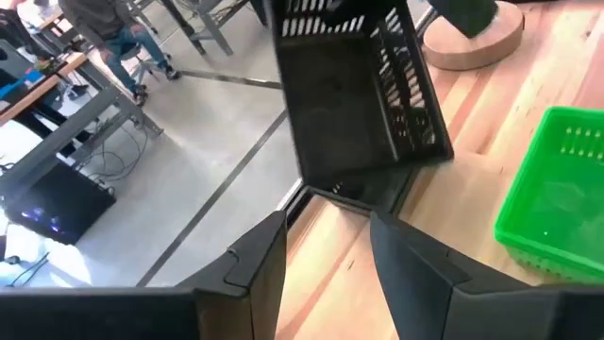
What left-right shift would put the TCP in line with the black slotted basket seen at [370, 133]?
I need to move sideways to line up with the black slotted basket seen at [370, 133], and the move is 4.6 cm right.
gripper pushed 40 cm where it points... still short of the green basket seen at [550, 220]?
nope
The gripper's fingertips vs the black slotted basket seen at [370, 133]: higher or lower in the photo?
In the photo, the gripper's fingertips appear lower than the black slotted basket seen at [370, 133].
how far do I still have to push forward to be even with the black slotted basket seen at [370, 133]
Counting only the direction the gripper points, the black slotted basket seen at [370, 133] is ahead of the jaw tips by 16.4 cm.
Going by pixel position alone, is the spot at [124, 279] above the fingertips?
Nope.
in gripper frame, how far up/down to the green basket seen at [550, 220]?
The gripper's vertical error to the green basket seen at [550, 220], expressed in its own frame, is 9.1 cm down.
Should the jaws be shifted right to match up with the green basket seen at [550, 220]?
yep
